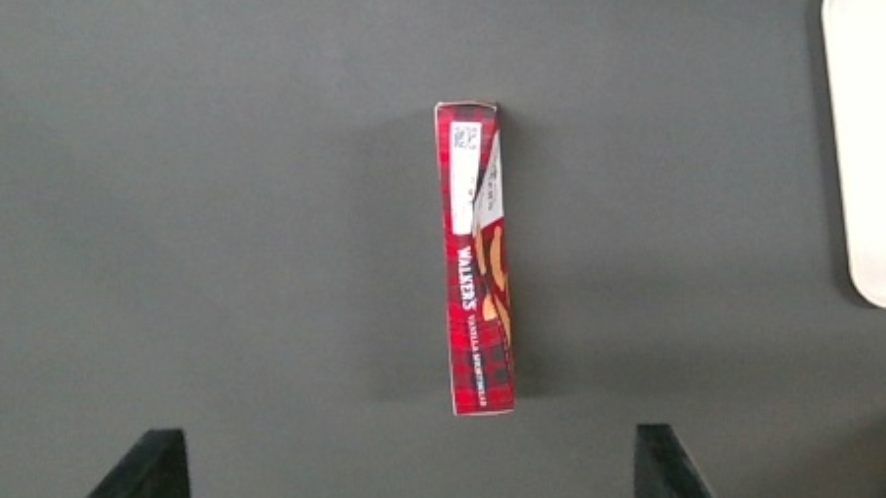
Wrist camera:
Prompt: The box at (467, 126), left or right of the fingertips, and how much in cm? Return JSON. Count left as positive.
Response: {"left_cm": -1.8}

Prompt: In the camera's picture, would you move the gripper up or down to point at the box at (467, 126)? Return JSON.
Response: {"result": "up"}

